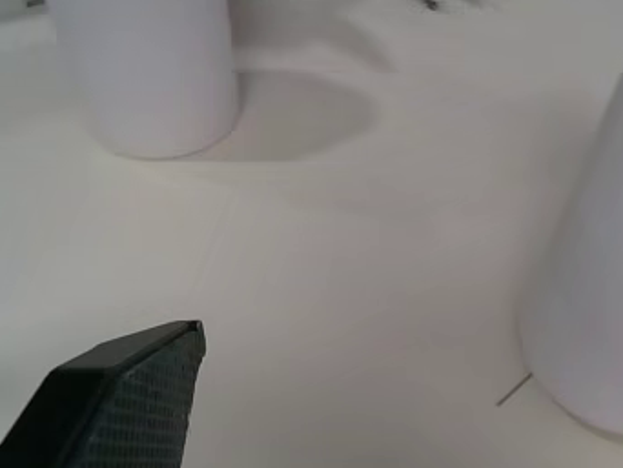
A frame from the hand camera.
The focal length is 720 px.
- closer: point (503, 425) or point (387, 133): point (503, 425)
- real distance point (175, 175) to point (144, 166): 17 mm
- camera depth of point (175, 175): 350 mm
